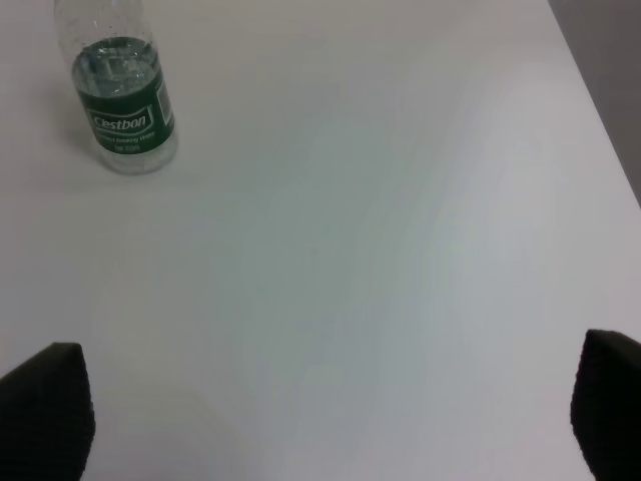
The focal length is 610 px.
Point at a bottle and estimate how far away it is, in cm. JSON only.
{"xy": [107, 47], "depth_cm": 36.2}
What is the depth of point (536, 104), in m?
0.54
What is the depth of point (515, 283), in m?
0.42
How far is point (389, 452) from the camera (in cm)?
33.7
